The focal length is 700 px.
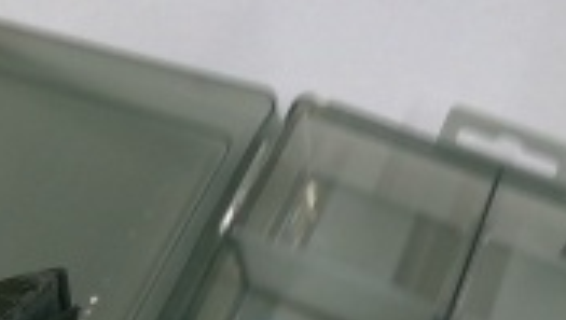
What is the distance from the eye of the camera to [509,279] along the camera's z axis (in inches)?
8.82

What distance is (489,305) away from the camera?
22.0cm

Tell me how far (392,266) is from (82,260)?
0.103 meters

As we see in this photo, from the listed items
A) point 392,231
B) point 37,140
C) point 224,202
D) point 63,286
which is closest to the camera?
point 63,286

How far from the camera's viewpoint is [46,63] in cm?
27.6

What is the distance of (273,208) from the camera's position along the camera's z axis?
0.232 meters

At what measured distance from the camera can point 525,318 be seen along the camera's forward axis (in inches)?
8.53

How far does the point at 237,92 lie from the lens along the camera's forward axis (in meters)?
0.239

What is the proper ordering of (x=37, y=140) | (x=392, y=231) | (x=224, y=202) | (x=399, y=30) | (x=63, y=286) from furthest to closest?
(x=399, y=30)
(x=37, y=140)
(x=392, y=231)
(x=224, y=202)
(x=63, y=286)

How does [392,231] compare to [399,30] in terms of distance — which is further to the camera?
[399,30]

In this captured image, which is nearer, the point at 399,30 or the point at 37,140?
the point at 37,140

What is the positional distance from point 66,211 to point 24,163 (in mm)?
26

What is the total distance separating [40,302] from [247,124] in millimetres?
158

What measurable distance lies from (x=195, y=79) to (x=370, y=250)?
0.274ft

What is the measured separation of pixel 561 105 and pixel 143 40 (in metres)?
0.164

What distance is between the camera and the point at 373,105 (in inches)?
10.53

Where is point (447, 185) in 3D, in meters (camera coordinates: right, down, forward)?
(0.052, 0.008, 0.217)

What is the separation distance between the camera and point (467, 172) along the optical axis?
207mm

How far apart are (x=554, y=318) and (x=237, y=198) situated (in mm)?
109

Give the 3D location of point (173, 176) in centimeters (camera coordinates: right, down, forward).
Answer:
(-3.7, 0.6, 25.0)

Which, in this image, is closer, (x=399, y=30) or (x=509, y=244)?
(x=509, y=244)

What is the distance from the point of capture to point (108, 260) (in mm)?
238

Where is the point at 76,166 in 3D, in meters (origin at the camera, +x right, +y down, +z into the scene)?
(-0.072, 0.003, 0.257)
